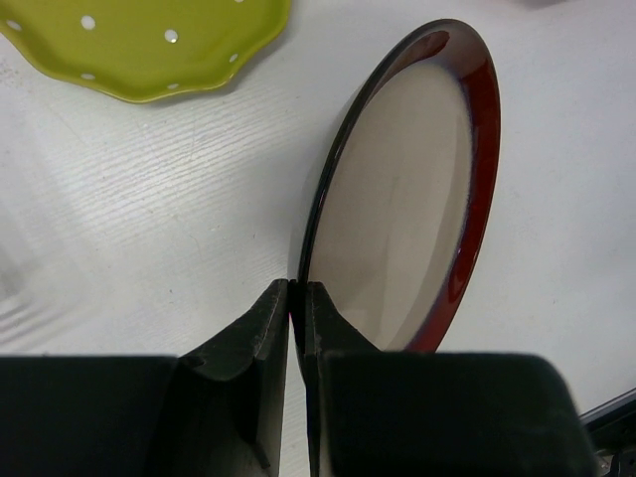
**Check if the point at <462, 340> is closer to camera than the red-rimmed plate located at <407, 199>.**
no

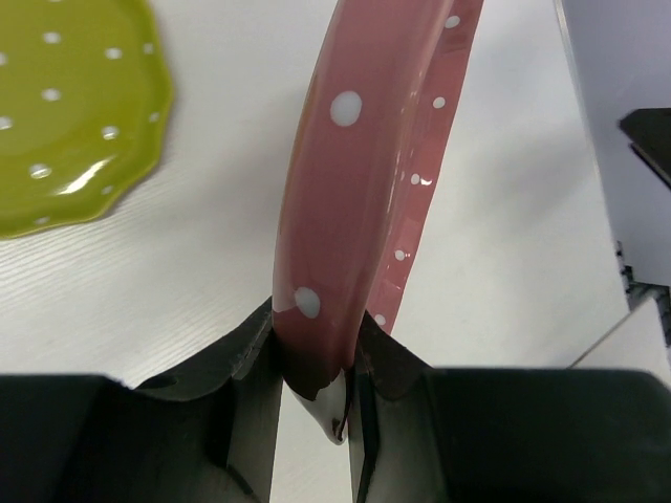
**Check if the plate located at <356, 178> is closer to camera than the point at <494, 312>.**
yes

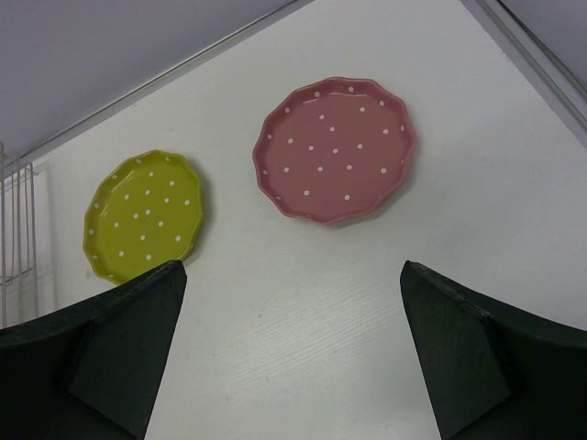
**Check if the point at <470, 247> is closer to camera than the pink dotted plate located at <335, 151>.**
yes

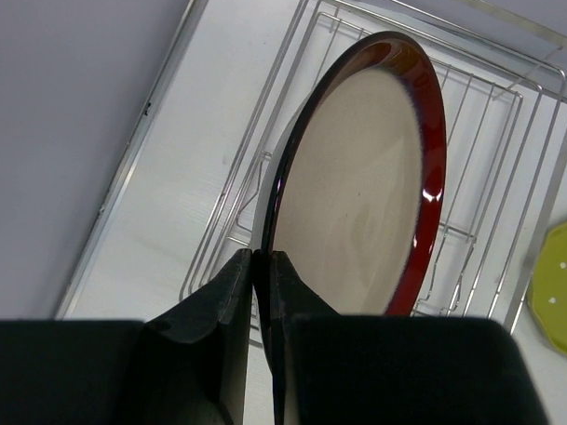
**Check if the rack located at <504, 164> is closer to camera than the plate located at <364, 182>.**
no

